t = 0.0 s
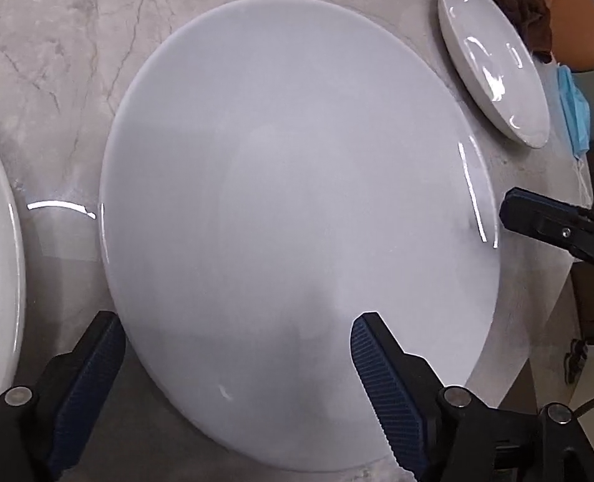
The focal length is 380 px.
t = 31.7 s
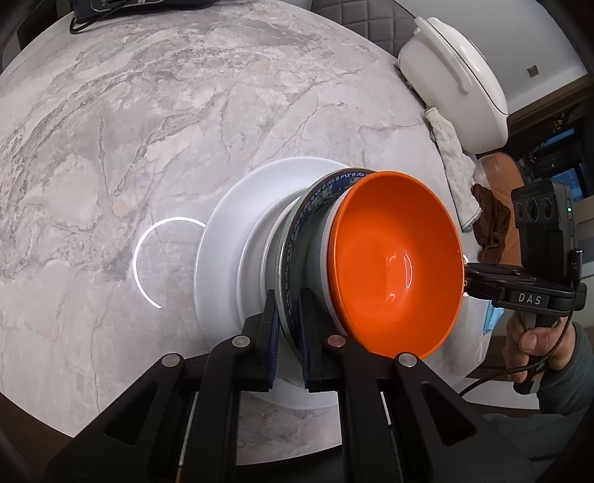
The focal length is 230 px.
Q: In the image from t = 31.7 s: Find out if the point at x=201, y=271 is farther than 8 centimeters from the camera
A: yes
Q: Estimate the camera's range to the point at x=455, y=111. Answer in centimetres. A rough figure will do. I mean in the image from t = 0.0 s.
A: 21
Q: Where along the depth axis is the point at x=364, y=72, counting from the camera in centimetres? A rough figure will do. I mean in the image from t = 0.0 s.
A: 19
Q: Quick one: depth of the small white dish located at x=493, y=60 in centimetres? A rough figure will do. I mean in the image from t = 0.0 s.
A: 32
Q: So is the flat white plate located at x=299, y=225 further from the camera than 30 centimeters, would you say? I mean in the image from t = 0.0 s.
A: no
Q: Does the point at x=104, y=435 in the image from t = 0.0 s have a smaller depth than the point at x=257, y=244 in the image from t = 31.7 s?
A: yes
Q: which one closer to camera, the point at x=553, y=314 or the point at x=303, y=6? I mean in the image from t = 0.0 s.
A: point at x=303, y=6
